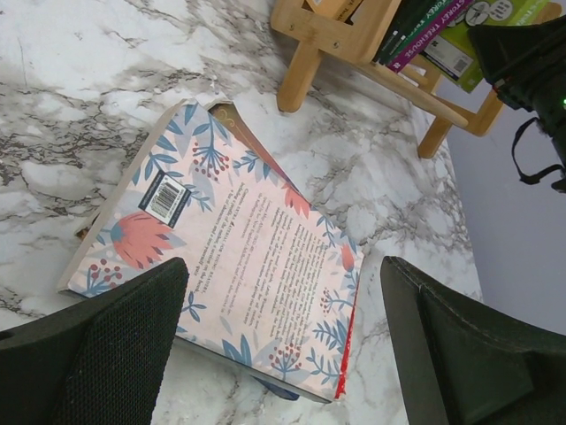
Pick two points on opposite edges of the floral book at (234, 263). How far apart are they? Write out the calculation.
True size ≈ 12.9 cm
Opposite edges: (195, 349), (276, 172)
Apparent size = √((276 - 195)² + (349 - 172)²) = 195 px
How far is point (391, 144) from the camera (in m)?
0.599
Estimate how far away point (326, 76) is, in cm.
50.3
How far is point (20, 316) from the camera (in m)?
0.210
